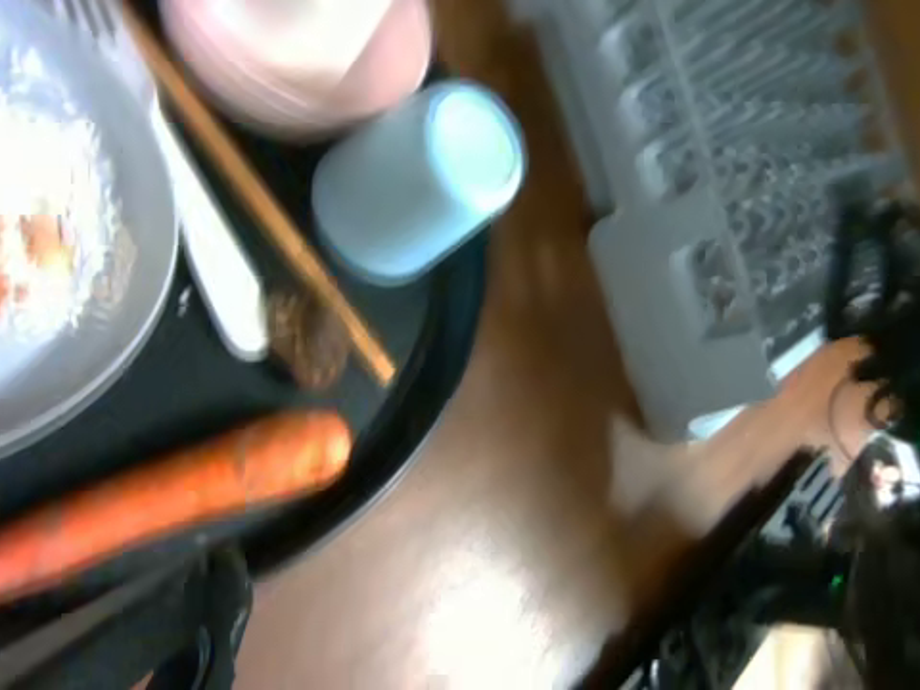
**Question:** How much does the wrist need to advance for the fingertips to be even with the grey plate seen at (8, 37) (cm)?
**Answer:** 17.7

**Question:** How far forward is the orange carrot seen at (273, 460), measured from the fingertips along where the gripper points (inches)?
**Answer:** 4.9

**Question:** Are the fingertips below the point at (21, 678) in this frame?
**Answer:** no

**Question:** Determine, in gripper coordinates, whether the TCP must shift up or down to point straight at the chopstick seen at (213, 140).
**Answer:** up

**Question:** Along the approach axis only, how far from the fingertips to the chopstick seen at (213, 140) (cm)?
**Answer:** 21.0

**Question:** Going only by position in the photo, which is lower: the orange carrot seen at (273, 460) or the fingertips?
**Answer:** the fingertips

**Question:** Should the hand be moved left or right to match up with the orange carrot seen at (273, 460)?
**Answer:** left

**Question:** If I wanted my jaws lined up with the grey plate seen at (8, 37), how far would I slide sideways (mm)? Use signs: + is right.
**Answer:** -195

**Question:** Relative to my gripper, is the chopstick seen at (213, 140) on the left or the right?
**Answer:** left

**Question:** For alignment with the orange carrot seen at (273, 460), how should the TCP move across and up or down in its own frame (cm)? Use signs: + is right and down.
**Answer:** -10.7, 7.2

